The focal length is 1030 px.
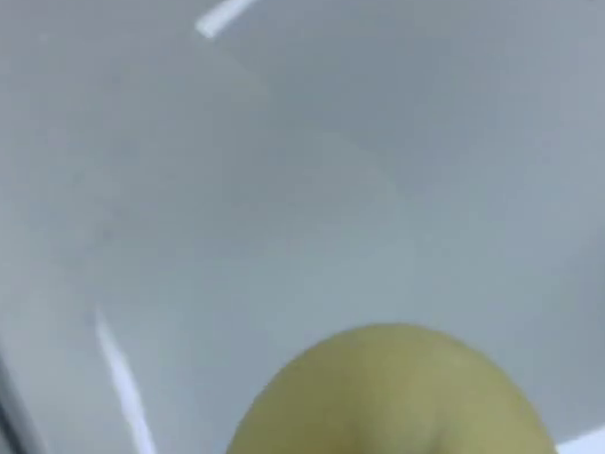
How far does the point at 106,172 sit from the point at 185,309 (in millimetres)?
32

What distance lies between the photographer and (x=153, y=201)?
211mm

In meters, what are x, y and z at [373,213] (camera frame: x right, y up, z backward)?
(0.015, 0.003, -0.218)

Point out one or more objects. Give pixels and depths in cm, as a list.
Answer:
- glossy white rounded-square plate [411,82]: 21.5 cm

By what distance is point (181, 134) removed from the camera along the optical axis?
21.0cm

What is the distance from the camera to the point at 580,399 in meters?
0.227

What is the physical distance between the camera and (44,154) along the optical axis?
206 millimetres

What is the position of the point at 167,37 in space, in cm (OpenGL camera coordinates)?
(-2.6, 3.7, -20.6)

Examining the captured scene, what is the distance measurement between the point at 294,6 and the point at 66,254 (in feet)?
0.222

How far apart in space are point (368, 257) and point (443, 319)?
2.1 cm

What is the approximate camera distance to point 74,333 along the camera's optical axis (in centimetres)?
21.2

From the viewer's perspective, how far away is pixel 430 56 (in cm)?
21.5

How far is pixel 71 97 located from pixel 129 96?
0.44 inches

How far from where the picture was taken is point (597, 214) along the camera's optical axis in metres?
0.223

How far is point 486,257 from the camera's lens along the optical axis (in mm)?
221
